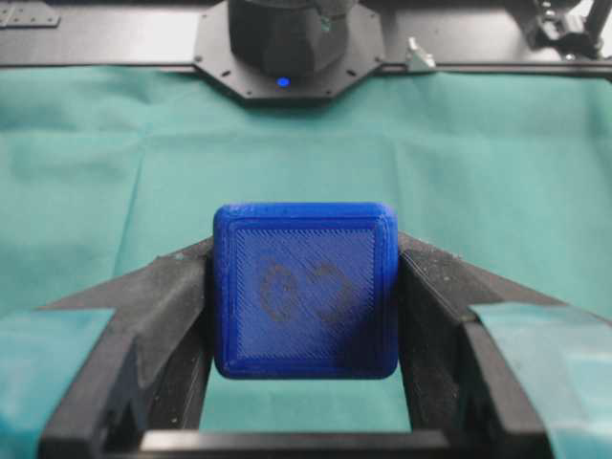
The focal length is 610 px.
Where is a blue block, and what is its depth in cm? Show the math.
Pixel: (307, 272)
Edges: (216, 291), (391, 291)
Span in pixels = 391 − 216 = 175 px
Actual span ≈ 4.0 cm
Depth = focal length × actual span / span in pixels = 610 × 4.0 / 175 = 13.9 cm
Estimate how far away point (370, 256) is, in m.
0.138
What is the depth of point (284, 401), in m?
0.412
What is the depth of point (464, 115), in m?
0.589
